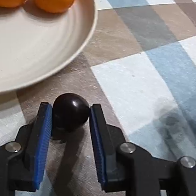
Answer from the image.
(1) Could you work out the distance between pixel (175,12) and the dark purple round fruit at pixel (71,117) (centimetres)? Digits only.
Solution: 23.5
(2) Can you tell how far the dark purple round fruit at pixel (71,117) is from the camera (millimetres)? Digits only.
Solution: 119
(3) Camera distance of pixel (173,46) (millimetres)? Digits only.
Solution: 221
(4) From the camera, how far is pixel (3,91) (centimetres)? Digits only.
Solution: 10.5
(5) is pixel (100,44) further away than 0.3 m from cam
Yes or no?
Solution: No
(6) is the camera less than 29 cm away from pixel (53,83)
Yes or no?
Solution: Yes
